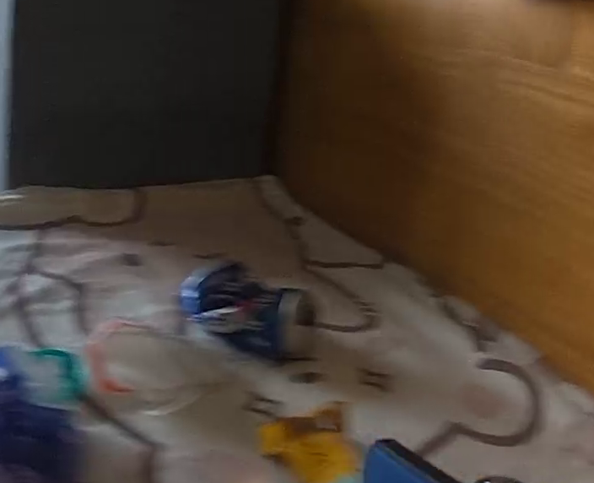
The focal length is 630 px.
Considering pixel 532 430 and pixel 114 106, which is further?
pixel 114 106

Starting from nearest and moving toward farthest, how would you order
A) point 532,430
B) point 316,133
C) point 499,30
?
point 532,430 < point 499,30 < point 316,133

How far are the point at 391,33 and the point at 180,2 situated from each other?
0.253 meters

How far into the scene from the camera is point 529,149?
53.8cm

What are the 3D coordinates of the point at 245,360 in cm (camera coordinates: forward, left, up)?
(48.9, 4.0, -9.3)

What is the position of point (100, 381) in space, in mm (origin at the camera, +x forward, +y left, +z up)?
(424, 138, -100)

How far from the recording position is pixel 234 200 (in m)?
0.810

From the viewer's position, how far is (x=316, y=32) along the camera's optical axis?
77.5 centimetres

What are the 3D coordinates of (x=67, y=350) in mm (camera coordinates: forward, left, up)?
(457, 176, -83)

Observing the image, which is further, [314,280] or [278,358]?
[314,280]

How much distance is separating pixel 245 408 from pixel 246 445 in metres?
0.041

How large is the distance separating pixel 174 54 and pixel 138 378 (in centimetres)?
45.7

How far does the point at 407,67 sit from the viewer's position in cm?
65.7

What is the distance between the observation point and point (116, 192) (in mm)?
745

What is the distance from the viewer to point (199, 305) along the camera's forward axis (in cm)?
50.4

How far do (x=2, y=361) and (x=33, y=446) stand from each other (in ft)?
0.198

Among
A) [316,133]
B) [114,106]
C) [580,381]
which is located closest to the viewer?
[580,381]

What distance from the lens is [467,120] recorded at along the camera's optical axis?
596mm

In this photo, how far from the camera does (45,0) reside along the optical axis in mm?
626

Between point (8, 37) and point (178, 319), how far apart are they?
14.91 inches

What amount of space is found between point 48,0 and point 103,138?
18.3cm

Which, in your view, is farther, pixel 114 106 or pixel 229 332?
pixel 114 106

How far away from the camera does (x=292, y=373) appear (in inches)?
19.12
